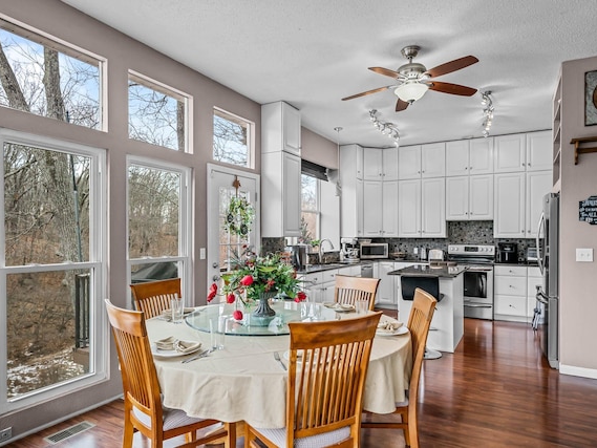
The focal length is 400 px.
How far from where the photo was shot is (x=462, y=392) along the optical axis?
3237mm

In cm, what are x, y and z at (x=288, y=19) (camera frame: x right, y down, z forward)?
(-8, -149, 294)

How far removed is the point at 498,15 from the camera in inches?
113

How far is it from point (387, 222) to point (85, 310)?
17.1 feet

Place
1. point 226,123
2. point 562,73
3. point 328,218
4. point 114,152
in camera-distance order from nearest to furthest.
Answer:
point 114,152 < point 562,73 < point 226,123 < point 328,218

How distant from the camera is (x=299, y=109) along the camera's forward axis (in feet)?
16.5

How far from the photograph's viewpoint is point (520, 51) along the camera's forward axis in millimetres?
3435

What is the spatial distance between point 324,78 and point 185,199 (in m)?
1.83

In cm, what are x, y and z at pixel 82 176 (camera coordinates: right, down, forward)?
(-159, -35, 297)

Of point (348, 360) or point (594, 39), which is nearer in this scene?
point (348, 360)

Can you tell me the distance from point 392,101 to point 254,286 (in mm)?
3310

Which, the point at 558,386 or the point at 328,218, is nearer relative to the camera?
the point at 558,386

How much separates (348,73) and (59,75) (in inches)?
96.8

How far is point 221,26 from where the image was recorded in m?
3.06

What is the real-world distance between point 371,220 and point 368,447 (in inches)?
195

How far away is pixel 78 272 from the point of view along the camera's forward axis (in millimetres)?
2939

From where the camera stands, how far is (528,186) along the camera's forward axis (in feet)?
19.6

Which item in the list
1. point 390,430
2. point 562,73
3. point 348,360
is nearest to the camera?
point 348,360

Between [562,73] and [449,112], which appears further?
[449,112]

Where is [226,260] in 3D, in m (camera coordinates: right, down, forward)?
(-0.76, 0.39, 4.24)

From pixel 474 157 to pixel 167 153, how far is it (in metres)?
4.90

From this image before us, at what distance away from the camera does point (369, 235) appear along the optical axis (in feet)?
23.2

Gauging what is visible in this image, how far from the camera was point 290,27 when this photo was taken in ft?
10.0
